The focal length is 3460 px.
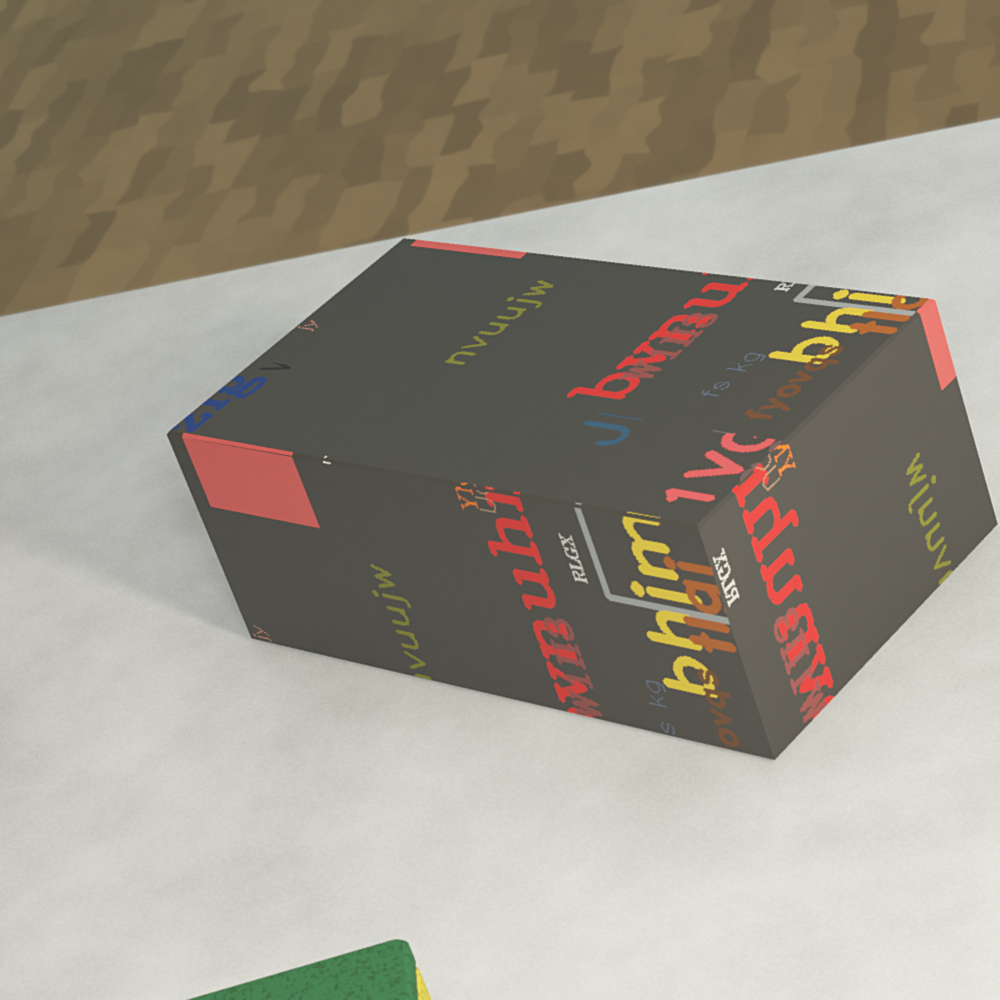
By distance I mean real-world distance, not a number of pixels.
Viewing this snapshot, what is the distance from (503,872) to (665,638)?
6.2cm

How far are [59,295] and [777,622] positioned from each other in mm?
1893

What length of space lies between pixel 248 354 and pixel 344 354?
0.167 metres

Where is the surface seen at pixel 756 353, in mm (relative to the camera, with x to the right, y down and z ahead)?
(58, -33, 787)

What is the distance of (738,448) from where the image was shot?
2.473 feet

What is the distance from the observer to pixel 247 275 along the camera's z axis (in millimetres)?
1058

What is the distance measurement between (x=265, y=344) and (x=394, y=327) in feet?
0.547

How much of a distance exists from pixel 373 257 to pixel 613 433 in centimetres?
27.9

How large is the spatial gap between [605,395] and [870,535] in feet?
0.225

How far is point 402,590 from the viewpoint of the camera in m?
0.818

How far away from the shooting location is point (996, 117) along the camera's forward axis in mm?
2374

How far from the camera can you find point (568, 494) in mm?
760

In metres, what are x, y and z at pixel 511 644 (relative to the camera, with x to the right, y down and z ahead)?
(0.003, 0.033, 0.802)

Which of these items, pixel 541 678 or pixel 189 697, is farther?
pixel 189 697

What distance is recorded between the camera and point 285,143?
8.893 ft

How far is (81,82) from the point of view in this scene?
2954 mm

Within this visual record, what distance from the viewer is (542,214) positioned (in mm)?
1031

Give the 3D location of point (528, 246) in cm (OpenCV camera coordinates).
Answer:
(0.8, -7.4, 101.6)

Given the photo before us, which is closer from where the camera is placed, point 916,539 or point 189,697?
point 916,539

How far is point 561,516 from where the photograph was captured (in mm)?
761
